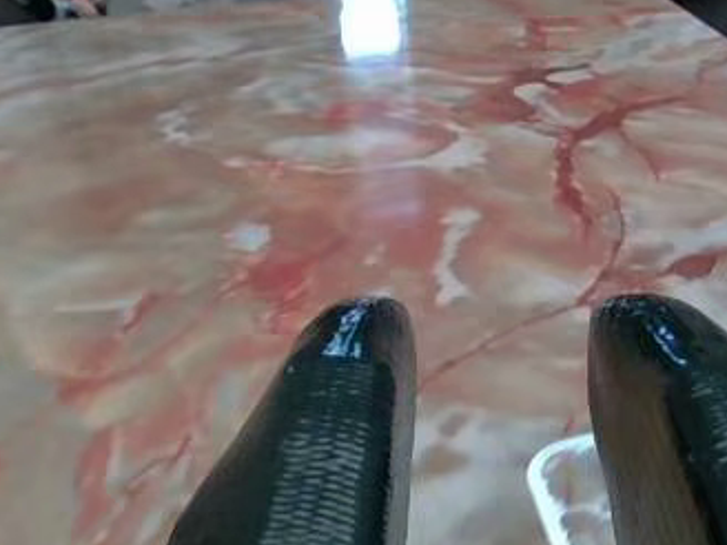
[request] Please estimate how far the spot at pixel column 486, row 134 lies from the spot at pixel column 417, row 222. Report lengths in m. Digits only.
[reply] 0.110
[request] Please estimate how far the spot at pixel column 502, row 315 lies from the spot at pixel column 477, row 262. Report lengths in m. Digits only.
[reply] 0.040
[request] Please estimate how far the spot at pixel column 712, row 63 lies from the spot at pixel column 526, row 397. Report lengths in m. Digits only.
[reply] 0.370
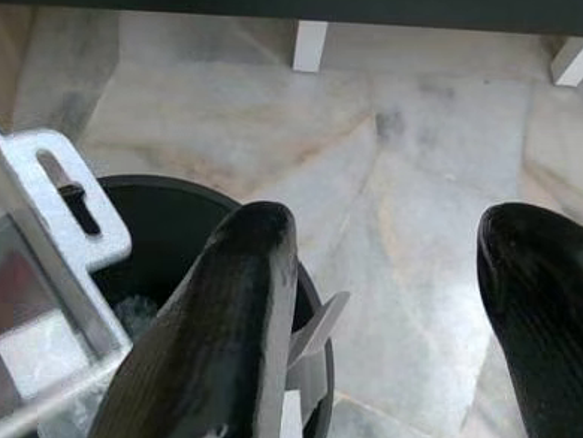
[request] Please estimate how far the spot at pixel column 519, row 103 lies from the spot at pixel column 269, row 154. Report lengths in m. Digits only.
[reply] 0.377
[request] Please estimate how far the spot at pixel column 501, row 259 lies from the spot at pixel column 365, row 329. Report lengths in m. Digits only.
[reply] 0.679
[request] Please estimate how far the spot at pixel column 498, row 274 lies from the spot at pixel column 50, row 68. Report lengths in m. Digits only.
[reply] 0.865
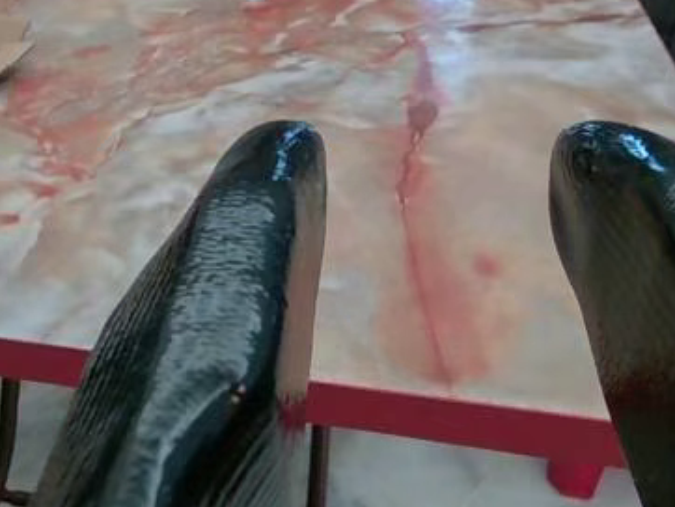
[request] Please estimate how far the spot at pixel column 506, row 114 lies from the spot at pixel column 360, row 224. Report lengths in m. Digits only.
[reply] 0.126
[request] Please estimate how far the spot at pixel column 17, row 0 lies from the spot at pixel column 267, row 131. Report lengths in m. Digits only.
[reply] 0.583
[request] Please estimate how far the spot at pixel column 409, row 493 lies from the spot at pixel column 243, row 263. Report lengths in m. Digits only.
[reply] 1.050
